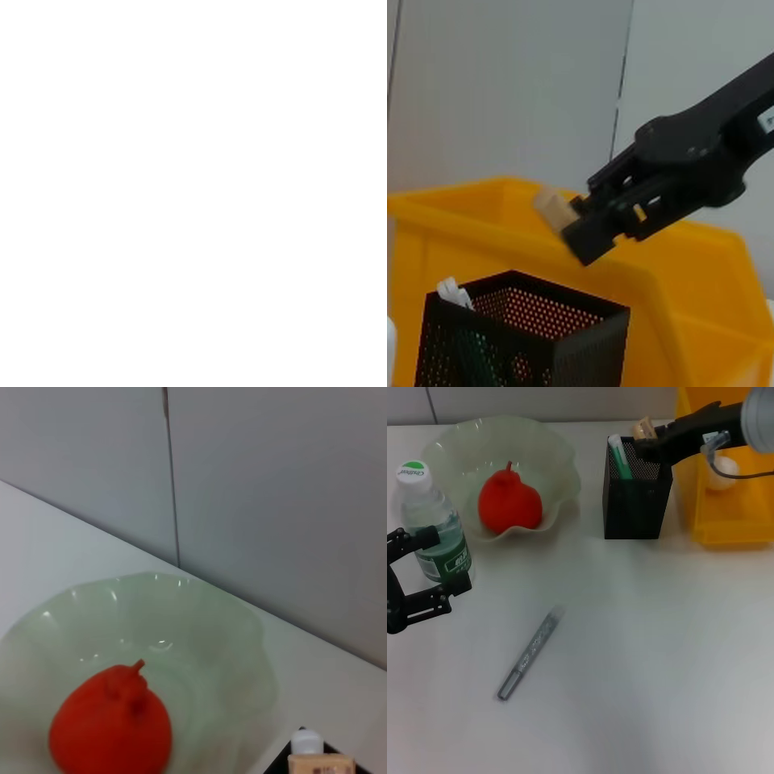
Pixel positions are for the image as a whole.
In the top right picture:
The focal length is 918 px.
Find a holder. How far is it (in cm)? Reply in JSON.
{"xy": [522, 350], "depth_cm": 39.3}
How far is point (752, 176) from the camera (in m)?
0.95
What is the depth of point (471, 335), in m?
0.41
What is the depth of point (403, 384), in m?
0.57
